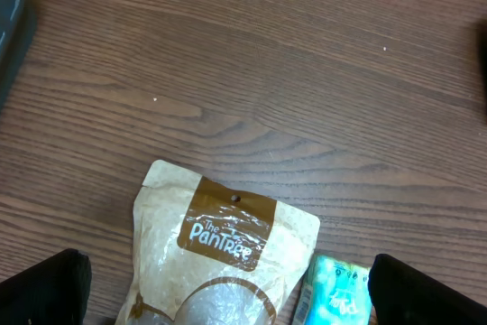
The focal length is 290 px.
**Question:** Assuming the lens faces south, is the brown Pantree pouch @ (225, 240) west or east of the small teal packet @ (335, 303)? Answer in JSON.
**Answer:** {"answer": "east"}

**Question:** Suppose a caption reads 'the small teal packet @ (335, 303) appears on the right side of the brown Pantree pouch @ (225, 240)'. Is the caption correct? Answer in JSON.
**Answer:** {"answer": "yes"}

